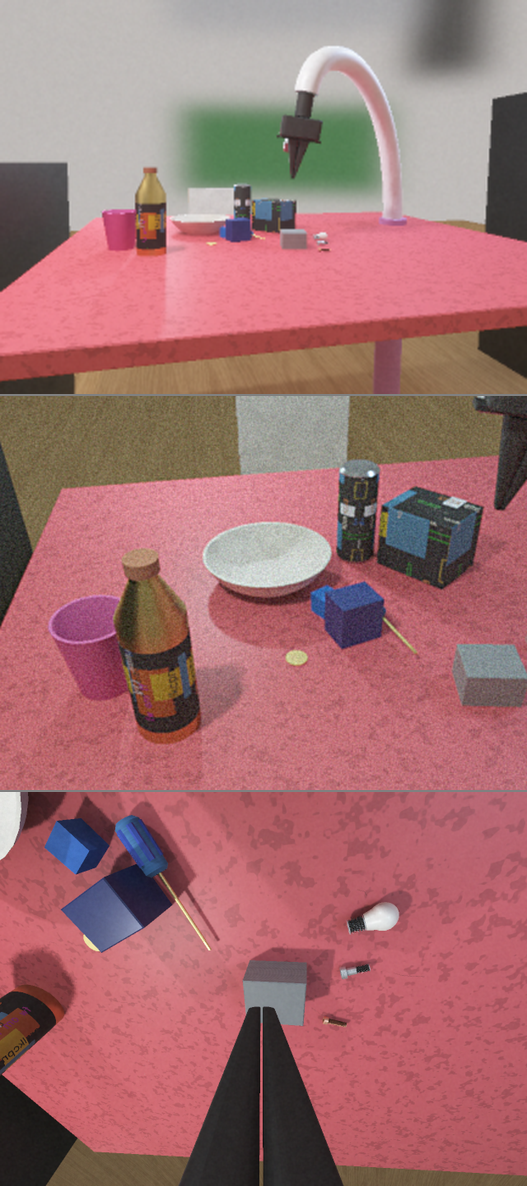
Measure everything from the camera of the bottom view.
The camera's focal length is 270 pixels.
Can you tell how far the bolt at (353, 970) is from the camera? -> 25.5 centimetres
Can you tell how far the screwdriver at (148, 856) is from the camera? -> 20.7 centimetres
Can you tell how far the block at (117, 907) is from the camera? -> 19.9 centimetres
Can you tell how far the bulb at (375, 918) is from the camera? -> 21.4 centimetres
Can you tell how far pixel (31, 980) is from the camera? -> 33.5 centimetres
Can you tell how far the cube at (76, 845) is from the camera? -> 20.4 centimetres
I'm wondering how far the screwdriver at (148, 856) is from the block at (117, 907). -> 4.7 centimetres
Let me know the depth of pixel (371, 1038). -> 31.5 centimetres
